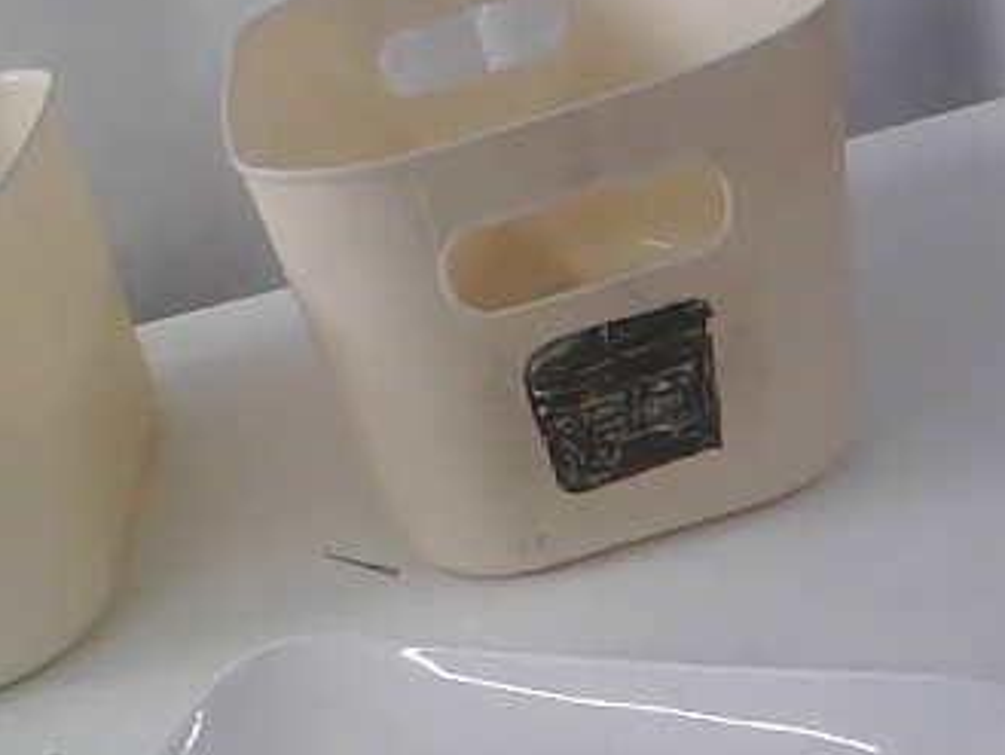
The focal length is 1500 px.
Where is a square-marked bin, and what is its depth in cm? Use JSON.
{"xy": [566, 264], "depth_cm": 55.2}
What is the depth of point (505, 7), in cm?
59.7
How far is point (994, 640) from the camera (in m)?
0.345
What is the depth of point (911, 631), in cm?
35.6
